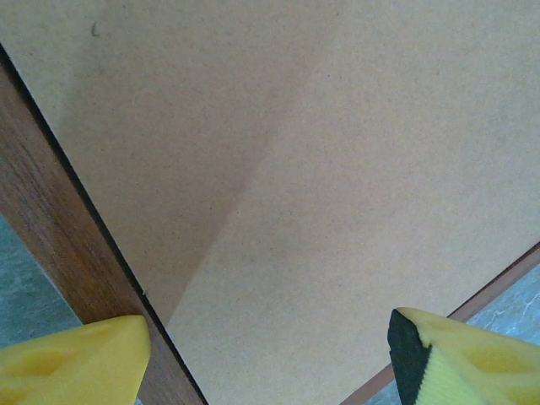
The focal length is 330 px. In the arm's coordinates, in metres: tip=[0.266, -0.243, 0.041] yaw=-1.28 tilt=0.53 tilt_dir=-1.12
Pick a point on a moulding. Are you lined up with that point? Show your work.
Moulding: at (58, 253)
Going straight down, the gripper lands at: (241, 291)
Error right in the image ≈ -0.046 m
Error up in the image ≈ 0.028 m
Image right, in the arm's axes = (cos(yaw), sin(yaw)) = (cos(-1.28), sin(-1.28)) = (0.287, -0.958)
Image up, in the arm's axes = (-sin(yaw), cos(yaw)) = (0.958, 0.287)
Move = error right × image right + error up × image up = -0.046 × (0.287, -0.958) + 0.028 × (0.958, 0.287) = (0.014, 0.052) m
Target = tip + move = (0.266, -0.243) + (0.014, 0.052) = (0.280, -0.191) m
Distance to move = √(0.014² + 0.052²) = 0.054 m
Lined up (within 0.02 m)? 0.054 ≥ 0.02, so no
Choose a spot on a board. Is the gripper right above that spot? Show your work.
Board: at (337, 169)
Going straight down, the gripper lands at: (241, 291)
Error right in the image ≈ 0.037 m
Error up in the image ≈ 0.037 m
Image right, in the arm's axes = (cos(yaw), sin(yaw)) = (cos(-1.28), sin(-1.28)) = (0.287, -0.958)
Image up, in the arm's axes = (-sin(yaw), cos(yaw)) = (0.958, 0.287)
Move = error right × image right + error up × image up = 0.037 × (0.287, -0.958) + 0.037 × (0.958, 0.287) = (0.046, -0.025) m
Target = tip + move = (0.266, -0.243) + (0.046, -0.025) = (0.312, -0.268) m
Distance to move = √(0.046² + (-0.025)²) = 0.052 m
Lined up (within 0.02 m)? 0.052 ≥ 0.02, so no
